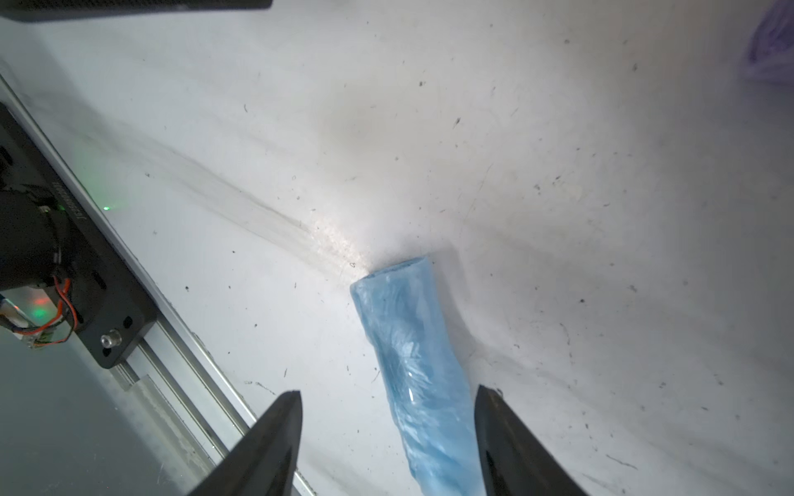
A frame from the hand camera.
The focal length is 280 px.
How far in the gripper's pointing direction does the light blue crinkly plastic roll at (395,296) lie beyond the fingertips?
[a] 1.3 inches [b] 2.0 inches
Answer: [a]
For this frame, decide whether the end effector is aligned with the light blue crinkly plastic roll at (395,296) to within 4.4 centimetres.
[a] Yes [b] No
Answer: [a]
